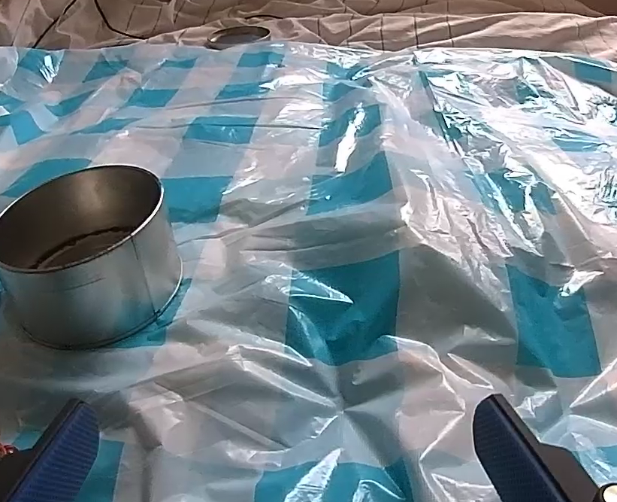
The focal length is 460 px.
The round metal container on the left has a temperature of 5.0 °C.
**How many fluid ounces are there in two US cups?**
There are 16 US fluid ounces in two US cups.

**Looking at this photo, is the plastic sheet at pixel (434, 260) farther from the camera than the tin at pixel (89, 275)?**
yes

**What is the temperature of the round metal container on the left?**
5.0 °C

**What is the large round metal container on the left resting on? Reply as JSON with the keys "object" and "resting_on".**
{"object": "round metal container", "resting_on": "blue and white checked plastic sheet"}

**Estimate depth: the spot at (71, 337).**
around 19.9 cm

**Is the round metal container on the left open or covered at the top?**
Open at the top

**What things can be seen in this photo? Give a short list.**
Metal container, shallow round metal object, checked plastic sheet, striped cloth, dark cable, gripper fingers

